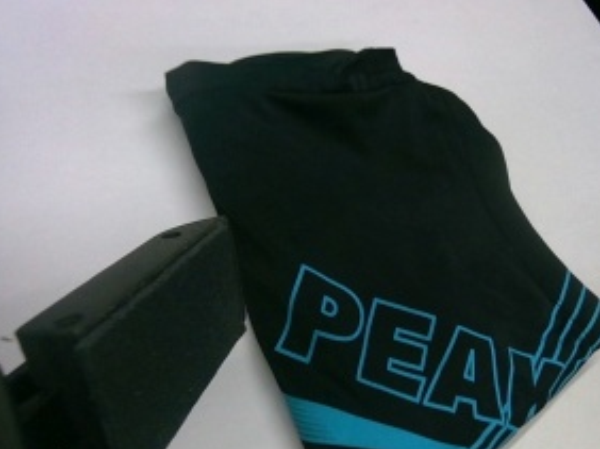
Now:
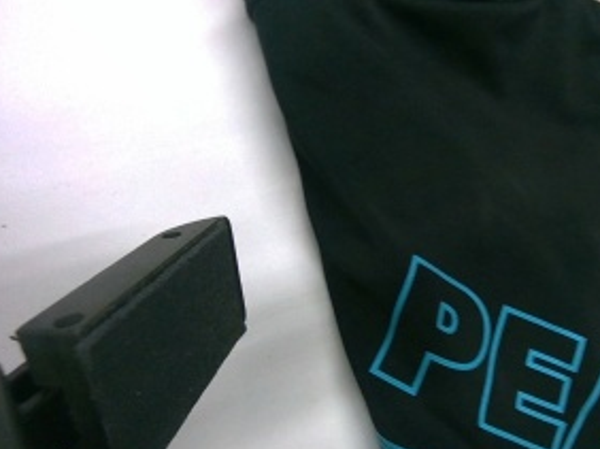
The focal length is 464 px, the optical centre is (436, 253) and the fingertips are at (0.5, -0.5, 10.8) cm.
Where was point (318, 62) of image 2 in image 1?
[226, 140]
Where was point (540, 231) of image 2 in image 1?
[400, 245]
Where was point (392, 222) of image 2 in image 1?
[285, 242]
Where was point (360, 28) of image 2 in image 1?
[257, 116]
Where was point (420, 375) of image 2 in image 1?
[311, 347]
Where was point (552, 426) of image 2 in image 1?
[416, 381]
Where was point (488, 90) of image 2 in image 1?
[355, 152]
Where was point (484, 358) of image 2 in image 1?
[360, 333]
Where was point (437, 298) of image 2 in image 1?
[321, 293]
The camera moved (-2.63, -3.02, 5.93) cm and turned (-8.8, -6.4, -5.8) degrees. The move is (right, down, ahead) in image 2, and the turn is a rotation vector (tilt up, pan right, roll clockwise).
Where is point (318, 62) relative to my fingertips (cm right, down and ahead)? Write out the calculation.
Match in image 1: (226, 140)
Lens distortion: small
With the camera's turn undone = (226, 140) rotated by (8.8, 6.4, 5.8) degrees = (292, 49)
Parallax in x = 292 - 318 = -26 px
Pixels from centre = 292 - 436 = -144 px
Depth = (focal length · move right - pixels from centre · move ahead) / parallax = (464 · (-2.63) - (-144) · 5.93) / (-26) = (-1220.32 - (-853.92)) / (-26) = -366.4 / (-26) = 14.1 cm
Right of the camera = (x - centre x) · depth / focal length = (318 - 436) · 14.1 / 464 = -3.6 cm
Down from the camera = (y - centre y) · depth / focal length = (62 - 253) · 14.1 / 464 = -5.8 cm
Offset = (right, down, depth) - fingertips = (-3.6, -5.8, 14.1) - (0.5, -0.5, 10.8) = (-4.1, -5.3, 3.3) cm
Between the fingers? no
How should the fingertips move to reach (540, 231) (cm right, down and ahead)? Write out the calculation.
Match in image 1: (400, 245)
Lens distortion: small
With the camera's turn undone = (400, 245) rotated by (8.8, 6.4, 5.8) degrees = (456, 172)
Parallax in x = 456 - 540 = -84 px
Pixels from centre = 456 - 436 = 20 px
Depth = (focal length · move right - pixels from centre · move ahead) / parallax = (464 · (-2.63) - 20 · 5.93) / (-84) = (-1220.32 - 118.6) / (-84) = -1338.92 / (-84) = 15.9 cm
Right of the camera = (x - centre x) · depth / focal length = (540 - 436) · 15.9 / 464 = 3.6 cm
Down from the camera = (y - centre y) · depth / focal length = (231 - 253) · 15.9 / 464 = -0.8 cm
Offset = (right, down, depth) - fingertips = (3.6, -0.8, 15.9) - (0.5, -0.5, 10.8) = (3.1, -0.3, 5.1) cm
Between the fingers? no
